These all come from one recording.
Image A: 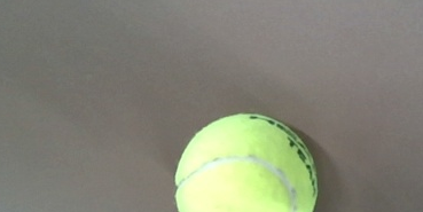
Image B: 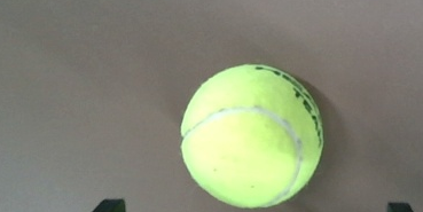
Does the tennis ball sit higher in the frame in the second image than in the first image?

yes

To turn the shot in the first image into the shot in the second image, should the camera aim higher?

no

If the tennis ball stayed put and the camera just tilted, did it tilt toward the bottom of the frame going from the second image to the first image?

no

